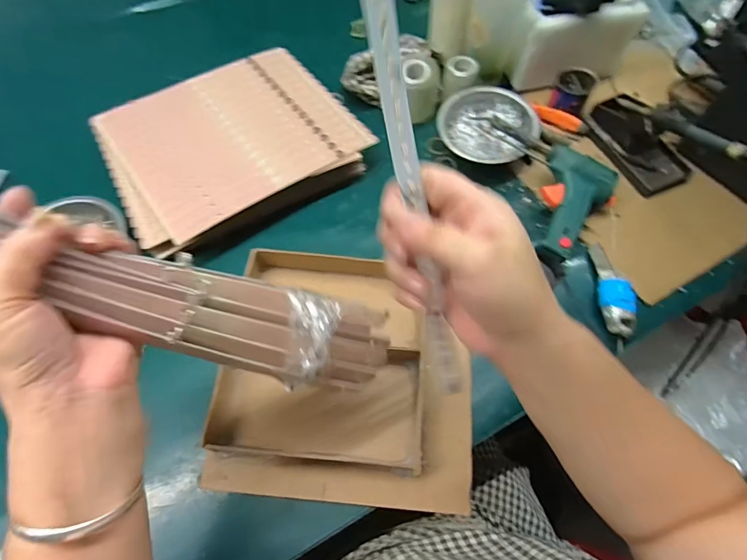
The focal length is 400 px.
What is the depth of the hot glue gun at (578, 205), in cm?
48.5
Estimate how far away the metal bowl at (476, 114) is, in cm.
54.7
